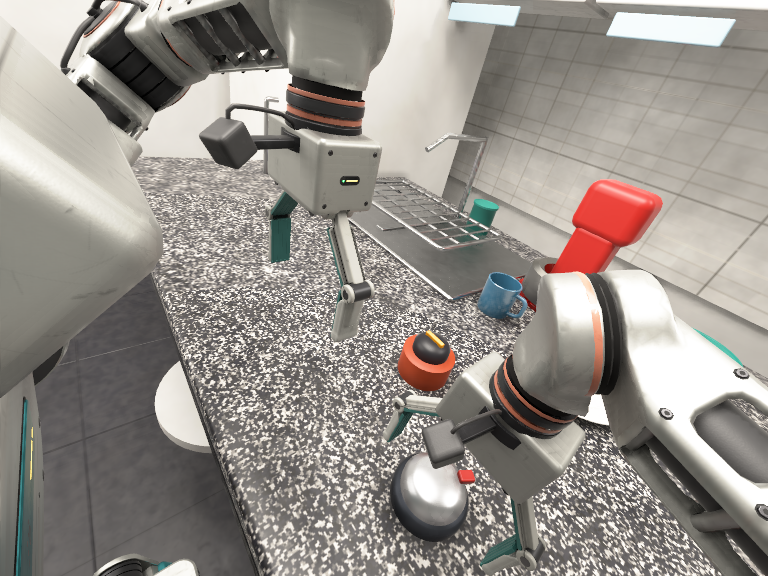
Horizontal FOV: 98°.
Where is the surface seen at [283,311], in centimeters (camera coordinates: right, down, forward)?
(-22.3, 5.2, 73.5)

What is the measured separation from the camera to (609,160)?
5.511 ft

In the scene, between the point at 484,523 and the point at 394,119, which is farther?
the point at 394,119

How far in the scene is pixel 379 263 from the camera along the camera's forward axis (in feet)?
3.293

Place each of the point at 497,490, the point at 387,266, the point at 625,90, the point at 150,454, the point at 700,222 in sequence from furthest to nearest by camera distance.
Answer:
the point at 625,90, the point at 700,222, the point at 150,454, the point at 387,266, the point at 497,490

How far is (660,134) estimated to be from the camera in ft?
4.955

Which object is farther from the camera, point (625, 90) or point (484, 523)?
point (625, 90)

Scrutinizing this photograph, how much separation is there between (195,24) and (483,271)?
0.929 meters

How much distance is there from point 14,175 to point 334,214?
22.5 centimetres

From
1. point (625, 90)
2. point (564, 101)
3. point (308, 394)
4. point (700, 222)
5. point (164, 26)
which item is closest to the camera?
point (164, 26)

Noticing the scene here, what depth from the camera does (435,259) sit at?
1072 millimetres

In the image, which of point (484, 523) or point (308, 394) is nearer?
point (484, 523)

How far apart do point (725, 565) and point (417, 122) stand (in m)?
1.855

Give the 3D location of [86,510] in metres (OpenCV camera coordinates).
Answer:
(-0.997, 0.746, 1.112)

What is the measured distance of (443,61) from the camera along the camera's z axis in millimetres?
1618

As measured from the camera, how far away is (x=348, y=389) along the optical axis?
0.600 m

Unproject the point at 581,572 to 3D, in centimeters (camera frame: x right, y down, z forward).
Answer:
(26.1, 37.6, 43.8)

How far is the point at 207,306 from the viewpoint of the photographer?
2.290ft

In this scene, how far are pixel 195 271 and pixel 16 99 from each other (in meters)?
0.793

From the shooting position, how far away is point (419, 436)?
0.552m

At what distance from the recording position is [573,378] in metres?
0.199

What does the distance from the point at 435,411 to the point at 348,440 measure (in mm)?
245

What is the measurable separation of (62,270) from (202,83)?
7.435 ft
